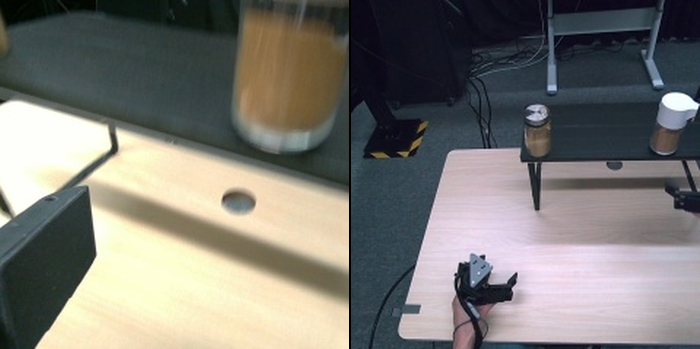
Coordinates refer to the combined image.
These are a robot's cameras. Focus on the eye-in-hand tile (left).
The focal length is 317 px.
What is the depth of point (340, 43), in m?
0.16
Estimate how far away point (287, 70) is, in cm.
16.7
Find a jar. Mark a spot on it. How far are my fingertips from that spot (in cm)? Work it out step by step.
Where the fingertips would meet: pixel (241, 192), depth ~ 11.2 cm
Jar: pixel (287, 80), depth ~ 16.9 cm
Ahead = object depth - fingertip depth = 16.9 - 11.2 = 5.7 cm
Right of the fingertips ~ 2.9 cm
Down from the fingertips ~ -5.7 cm
Total distance = sqrt(ahead**2 + right**2 + down**2) = sqrt(5.7**2 + 2.9**2 + (-5.7)**2) = 8.6 cm
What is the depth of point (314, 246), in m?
0.37
